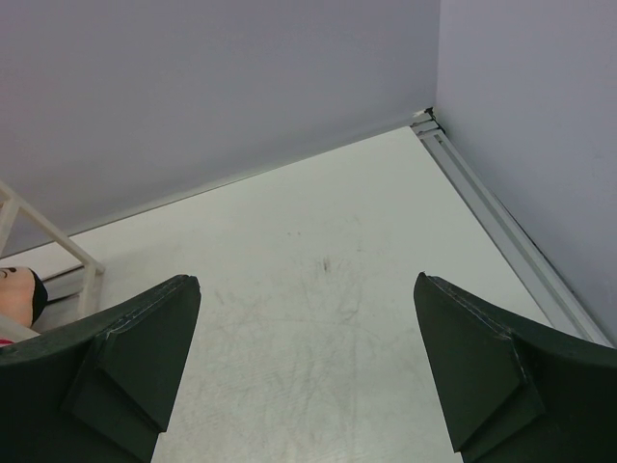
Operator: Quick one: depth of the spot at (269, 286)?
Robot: 563 millimeters
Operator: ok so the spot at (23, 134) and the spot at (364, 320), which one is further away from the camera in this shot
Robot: the spot at (23, 134)
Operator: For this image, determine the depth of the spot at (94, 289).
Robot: 624 millimeters
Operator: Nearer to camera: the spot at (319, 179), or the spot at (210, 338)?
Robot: the spot at (210, 338)
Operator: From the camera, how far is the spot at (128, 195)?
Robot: 739 millimeters
